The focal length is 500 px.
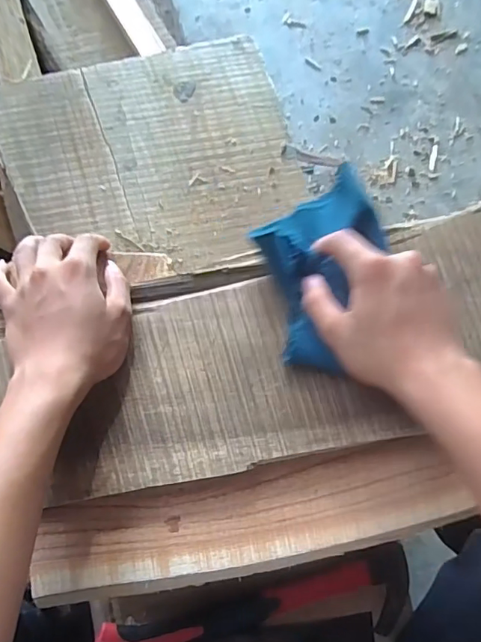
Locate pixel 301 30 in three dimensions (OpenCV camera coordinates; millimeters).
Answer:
(119, -569, 1256)

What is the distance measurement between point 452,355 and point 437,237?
15.3cm

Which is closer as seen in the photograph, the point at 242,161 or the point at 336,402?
the point at 336,402

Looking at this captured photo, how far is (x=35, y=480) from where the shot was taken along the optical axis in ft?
0.932

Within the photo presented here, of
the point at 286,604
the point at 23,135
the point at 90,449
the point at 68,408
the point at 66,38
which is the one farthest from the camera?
the point at 66,38

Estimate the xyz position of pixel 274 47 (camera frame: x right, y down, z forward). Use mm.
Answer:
(63, -525, 1221)

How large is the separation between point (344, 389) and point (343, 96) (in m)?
0.936

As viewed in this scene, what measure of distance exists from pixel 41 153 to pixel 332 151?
0.648 meters

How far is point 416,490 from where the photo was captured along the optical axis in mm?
394

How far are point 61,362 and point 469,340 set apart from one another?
0.321 meters

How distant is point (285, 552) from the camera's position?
360mm

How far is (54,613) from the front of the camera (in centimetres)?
49.1

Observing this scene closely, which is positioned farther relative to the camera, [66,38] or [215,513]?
[66,38]

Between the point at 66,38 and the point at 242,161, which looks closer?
the point at 242,161

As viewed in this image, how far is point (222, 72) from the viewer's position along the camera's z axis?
2.433ft

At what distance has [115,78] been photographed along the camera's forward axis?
0.720 meters

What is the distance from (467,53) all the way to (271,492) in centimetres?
119.0

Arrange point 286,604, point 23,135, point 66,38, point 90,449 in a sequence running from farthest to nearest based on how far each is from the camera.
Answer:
1. point 66,38
2. point 23,135
3. point 286,604
4. point 90,449

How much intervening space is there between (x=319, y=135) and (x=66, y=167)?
0.638 m

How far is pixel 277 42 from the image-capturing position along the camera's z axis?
4.036 feet

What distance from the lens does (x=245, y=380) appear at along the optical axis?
394mm

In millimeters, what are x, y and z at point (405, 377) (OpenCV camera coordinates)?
(107, 44, 335)

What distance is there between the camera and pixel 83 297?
0.370 m
